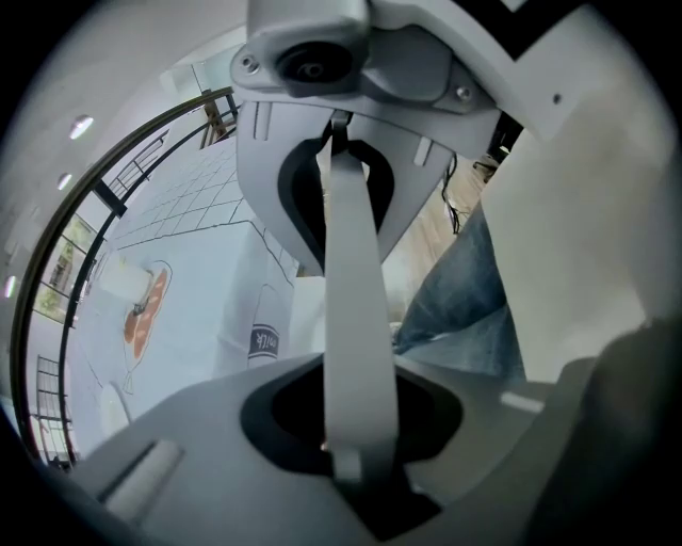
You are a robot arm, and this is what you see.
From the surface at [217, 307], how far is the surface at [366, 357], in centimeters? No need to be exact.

15 cm

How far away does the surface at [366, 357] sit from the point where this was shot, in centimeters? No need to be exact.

5 cm

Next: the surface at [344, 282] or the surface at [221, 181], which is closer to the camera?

The surface at [344, 282]

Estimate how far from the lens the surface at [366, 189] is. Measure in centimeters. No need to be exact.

9 cm

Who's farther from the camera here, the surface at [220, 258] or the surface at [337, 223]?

The surface at [220, 258]

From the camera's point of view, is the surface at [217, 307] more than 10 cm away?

Yes

